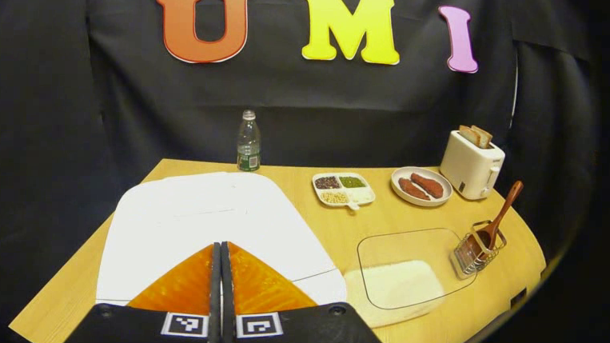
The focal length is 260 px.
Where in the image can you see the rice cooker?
[199,219]

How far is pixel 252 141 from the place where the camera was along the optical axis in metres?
0.615

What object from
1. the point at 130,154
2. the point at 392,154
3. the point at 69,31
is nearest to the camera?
the point at 69,31

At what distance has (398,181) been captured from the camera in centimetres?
73.0

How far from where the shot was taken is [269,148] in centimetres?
85.6

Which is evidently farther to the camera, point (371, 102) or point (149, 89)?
point (371, 102)

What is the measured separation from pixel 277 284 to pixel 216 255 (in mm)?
42

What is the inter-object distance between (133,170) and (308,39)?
0.834 meters

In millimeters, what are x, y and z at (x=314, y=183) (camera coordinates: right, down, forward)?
(28, 38, 708)

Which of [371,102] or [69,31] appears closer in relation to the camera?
[69,31]

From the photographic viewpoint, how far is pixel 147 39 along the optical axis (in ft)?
1.904

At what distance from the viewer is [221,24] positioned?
2.069 feet

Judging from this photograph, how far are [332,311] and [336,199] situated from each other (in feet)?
1.848

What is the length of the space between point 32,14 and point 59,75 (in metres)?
0.247

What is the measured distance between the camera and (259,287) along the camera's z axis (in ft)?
0.349

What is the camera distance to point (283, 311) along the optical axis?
84mm

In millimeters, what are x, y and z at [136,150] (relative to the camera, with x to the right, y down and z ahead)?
(-603, -70, 771)

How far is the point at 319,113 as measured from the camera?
0.827m
